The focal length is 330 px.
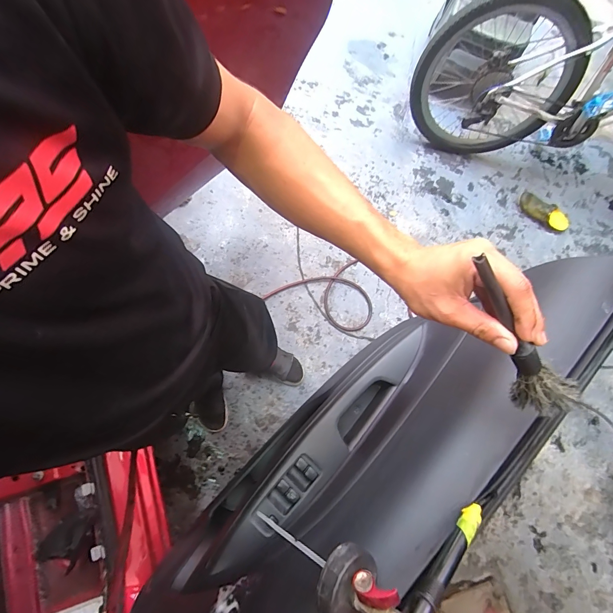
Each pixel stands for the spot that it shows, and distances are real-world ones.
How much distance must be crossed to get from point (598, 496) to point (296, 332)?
1201 mm

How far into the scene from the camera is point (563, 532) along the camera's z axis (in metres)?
1.106

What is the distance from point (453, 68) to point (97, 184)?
1612 millimetres

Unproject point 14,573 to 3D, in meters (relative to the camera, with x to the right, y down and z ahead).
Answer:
(-0.708, 0.647, 0.799)

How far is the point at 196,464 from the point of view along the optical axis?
1.138 metres

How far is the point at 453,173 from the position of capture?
1467mm

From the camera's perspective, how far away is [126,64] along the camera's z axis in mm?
182

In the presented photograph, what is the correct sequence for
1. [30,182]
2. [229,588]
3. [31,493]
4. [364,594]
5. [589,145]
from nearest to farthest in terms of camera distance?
[30,182] < [364,594] < [229,588] < [31,493] < [589,145]

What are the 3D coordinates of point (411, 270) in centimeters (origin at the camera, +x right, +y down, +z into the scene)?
(9.7, -3.3, 30.2)

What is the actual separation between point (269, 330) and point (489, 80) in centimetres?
119.2

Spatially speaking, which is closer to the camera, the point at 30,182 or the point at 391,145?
the point at 30,182

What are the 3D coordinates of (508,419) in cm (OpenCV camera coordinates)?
(21.7, 12.2, 35.4)

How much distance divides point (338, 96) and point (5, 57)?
162.0 centimetres

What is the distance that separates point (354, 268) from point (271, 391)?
1.913 ft

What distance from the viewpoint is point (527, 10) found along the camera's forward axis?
976 mm

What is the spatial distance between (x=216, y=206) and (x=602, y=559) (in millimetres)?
1842

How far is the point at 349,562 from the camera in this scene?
0.939 ft

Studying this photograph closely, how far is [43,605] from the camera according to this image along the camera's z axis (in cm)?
78.5

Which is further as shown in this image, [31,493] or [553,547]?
[553,547]

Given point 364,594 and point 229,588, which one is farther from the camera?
point 229,588

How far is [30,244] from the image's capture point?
162 millimetres

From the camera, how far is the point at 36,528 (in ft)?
2.710

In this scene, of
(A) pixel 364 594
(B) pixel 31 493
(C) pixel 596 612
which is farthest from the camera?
(C) pixel 596 612
